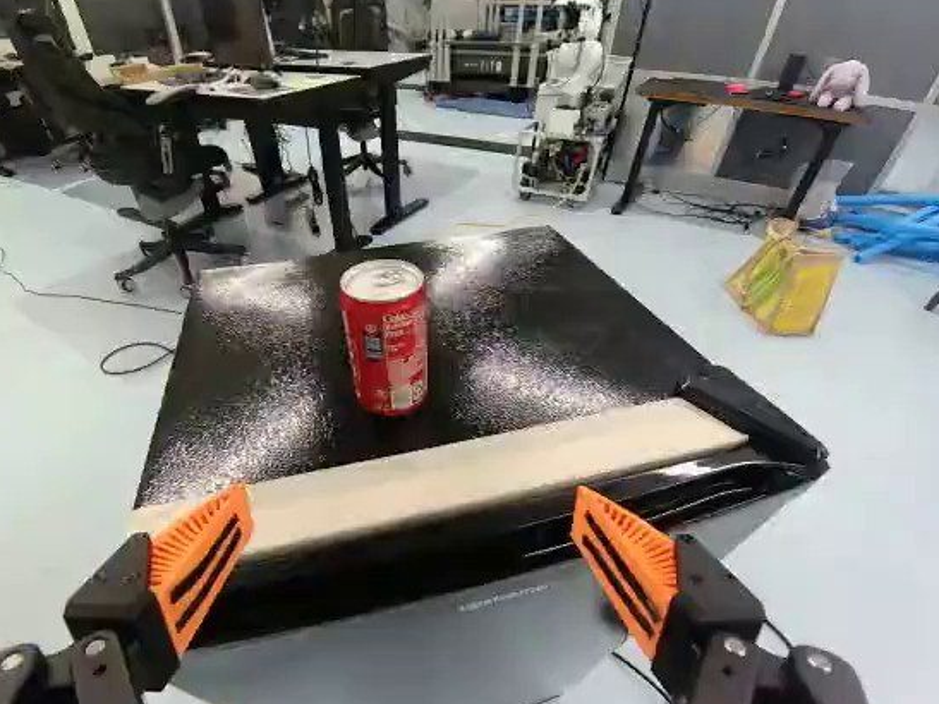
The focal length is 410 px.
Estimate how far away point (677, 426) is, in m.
0.306
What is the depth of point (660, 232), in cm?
243.2
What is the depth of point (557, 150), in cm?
255.3
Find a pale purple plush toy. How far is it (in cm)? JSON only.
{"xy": [843, 83], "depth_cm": 189.0}
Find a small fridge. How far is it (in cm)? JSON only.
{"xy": [569, 333], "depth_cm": 40.0}
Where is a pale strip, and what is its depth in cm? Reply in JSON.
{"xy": [464, 478], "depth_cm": 28.4}
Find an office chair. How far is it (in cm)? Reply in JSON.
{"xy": [127, 143], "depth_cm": 159.1}
